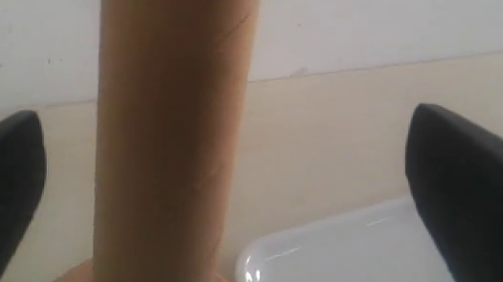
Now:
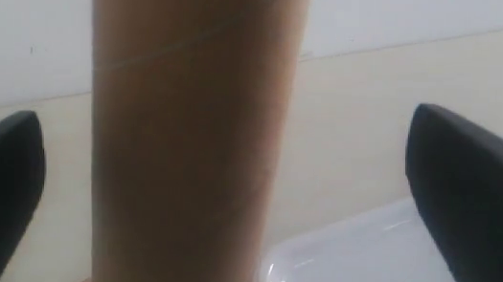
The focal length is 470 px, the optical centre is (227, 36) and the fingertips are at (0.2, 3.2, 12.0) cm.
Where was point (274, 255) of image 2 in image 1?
[253, 248]
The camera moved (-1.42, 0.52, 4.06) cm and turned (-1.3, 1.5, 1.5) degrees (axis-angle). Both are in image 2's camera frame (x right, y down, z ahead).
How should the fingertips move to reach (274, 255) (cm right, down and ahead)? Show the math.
Match in image 1: (253, 248)
Lens distortion: small
Without the rotation = (253, 248) rotated by (1.3, -1.5, -1.5) degrees = (246, 234)
Parallax in x = 246 - 274 = -28 px
Pixels from centre = 246 - 227 = 19 px
Depth = (focal length * move right - pixels from centre * move ahead) / parallax = (470 * (-1.42) - 19 * 4.06) / (-28) = (-667.4 - 77.14) / (-28) = -744.54 / (-28) = 26.6 cm
Right of the camera = (x - centre x) * depth / focal length = (274 - 227) * 26.6 / 470 = 2.7 cm
Down from the camera = (y - centre y) * depth / focal length = (255 - 36) * 26.6 / 470 = 12.4 cm
From the fingertips = (right, down, depth) - fingertips = (2.7, 12.4, 26.6) - (0.2, 3.2, 12.0) = (2.5, 9.2, 14.6) cm
Is that point where the fingertips would close? no
